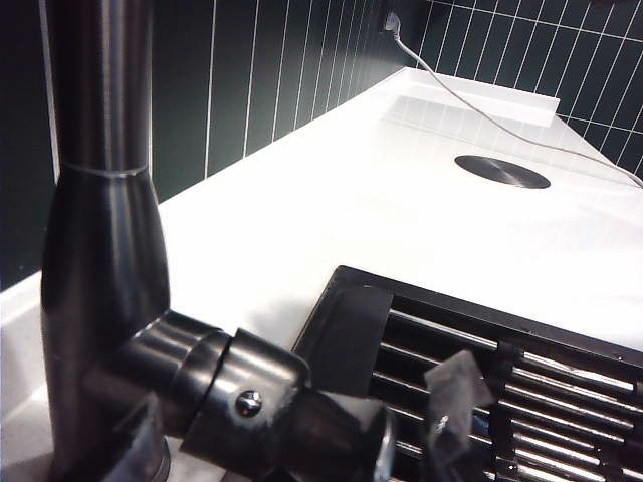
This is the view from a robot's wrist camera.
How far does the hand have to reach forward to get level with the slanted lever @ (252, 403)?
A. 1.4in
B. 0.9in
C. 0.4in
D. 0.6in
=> A
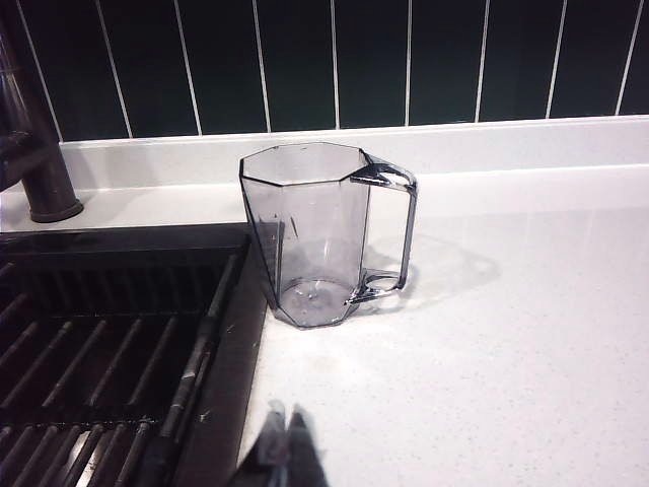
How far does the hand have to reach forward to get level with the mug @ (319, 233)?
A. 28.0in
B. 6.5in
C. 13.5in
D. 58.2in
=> B
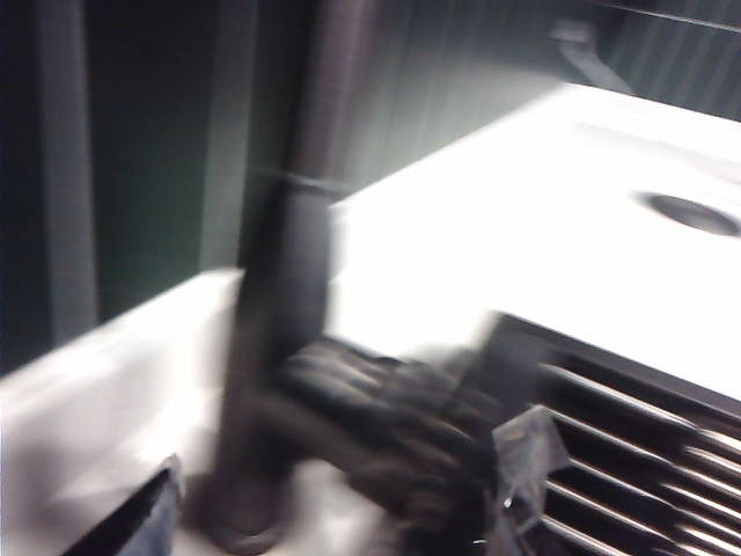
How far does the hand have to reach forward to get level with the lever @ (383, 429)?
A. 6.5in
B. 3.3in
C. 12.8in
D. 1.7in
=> D
